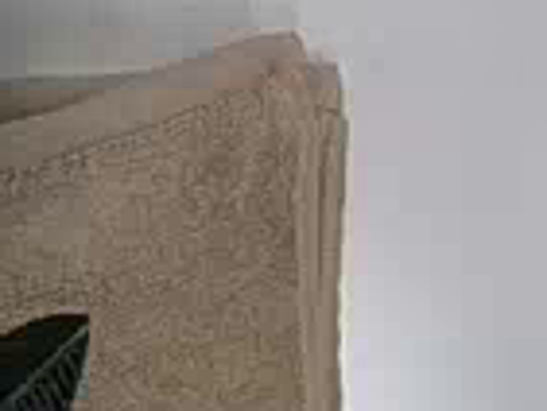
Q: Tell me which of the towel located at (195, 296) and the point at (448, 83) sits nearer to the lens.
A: the towel located at (195, 296)
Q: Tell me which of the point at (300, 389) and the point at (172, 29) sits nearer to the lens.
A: the point at (172, 29)
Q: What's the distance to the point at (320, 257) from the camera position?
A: 290 millimetres
